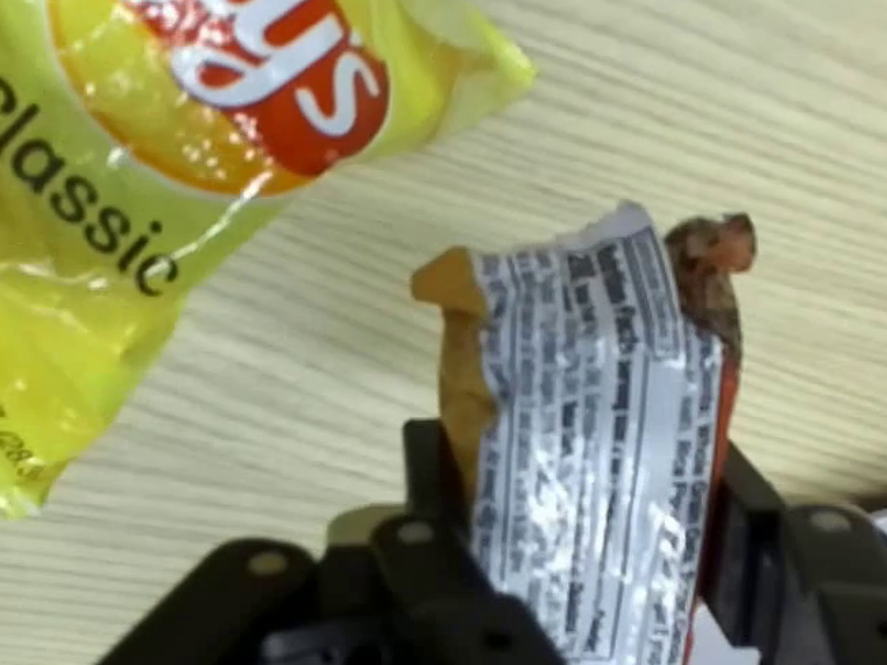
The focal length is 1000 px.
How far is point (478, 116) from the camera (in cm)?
20.4
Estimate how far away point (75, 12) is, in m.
0.135
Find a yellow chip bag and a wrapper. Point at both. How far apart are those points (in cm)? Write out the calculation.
Yellow chip bag: at (59, 75), depth ≈ 13.8 cm
Wrapper: at (592, 318), depth ≈ 13.4 cm
Difference across the image ≈ 8.0 cm
Depth difference = 13.8 - 13.4 = 0.4 cm
Distance = √(difference across the image² + depth difference²) = √(8.0² + 0.4²) = 8.0 cm
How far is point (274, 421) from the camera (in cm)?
25.3
